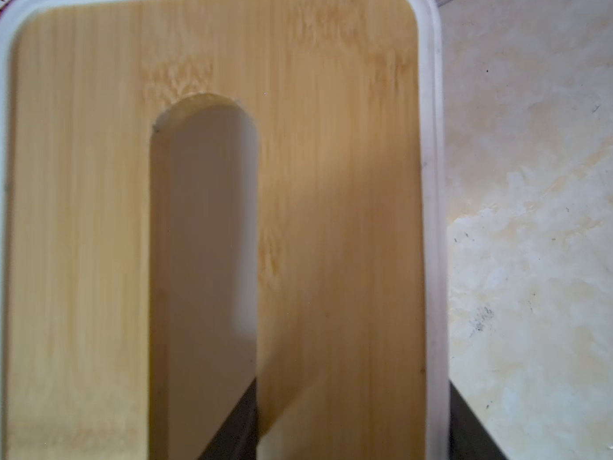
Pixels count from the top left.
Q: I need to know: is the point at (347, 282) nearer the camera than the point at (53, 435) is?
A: Yes
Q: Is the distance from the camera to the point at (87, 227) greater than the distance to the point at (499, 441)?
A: No
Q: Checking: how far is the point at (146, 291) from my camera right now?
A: 9.3 centimeters
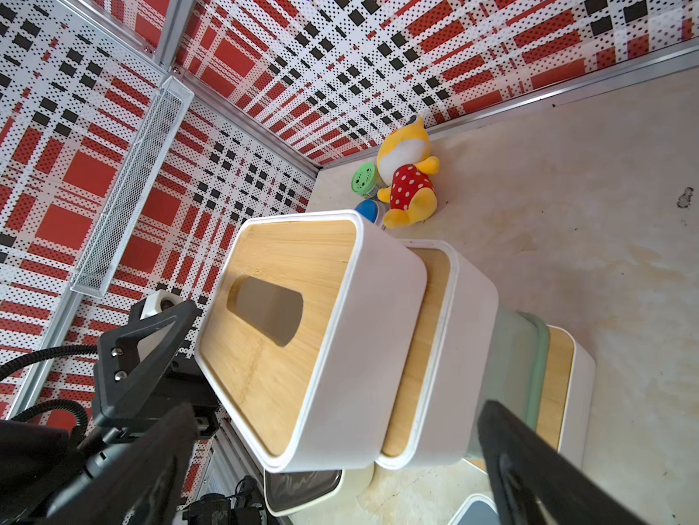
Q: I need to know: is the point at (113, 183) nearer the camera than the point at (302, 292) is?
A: No
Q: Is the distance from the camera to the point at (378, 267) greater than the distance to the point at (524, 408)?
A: No
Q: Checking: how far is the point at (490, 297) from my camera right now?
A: 19.9 centimeters
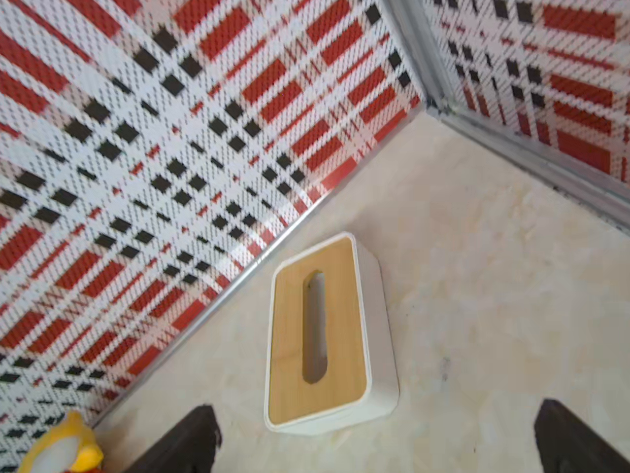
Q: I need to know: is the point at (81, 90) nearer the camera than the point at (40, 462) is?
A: Yes
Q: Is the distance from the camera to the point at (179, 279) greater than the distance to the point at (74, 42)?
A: Yes
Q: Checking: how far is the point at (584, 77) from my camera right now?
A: 27.1 centimeters
